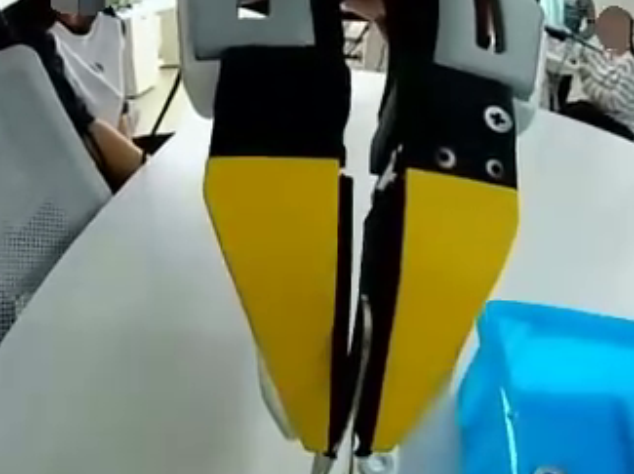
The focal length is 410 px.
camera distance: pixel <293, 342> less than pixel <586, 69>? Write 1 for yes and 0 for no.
1
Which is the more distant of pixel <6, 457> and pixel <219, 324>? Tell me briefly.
Farther: pixel <219, 324>
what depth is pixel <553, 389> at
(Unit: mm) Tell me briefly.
That's 170 mm.
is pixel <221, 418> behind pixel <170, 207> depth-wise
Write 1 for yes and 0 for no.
0
